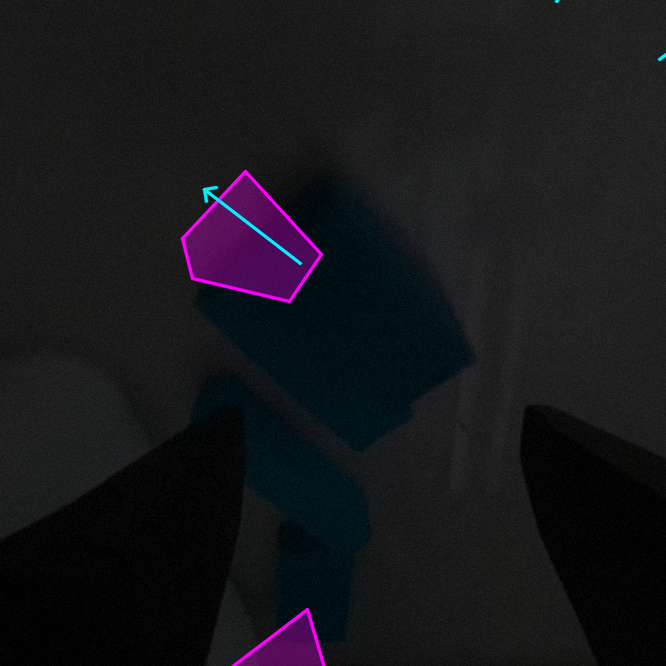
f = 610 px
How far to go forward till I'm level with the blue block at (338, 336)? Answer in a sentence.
The gripper's remaining advance to be level with the blue block at (338, 336) is 62 mm.
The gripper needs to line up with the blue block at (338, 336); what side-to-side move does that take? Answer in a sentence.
Measured sideways from the fingers, the position of the blue block at (338, 336) is 6 mm to the left.
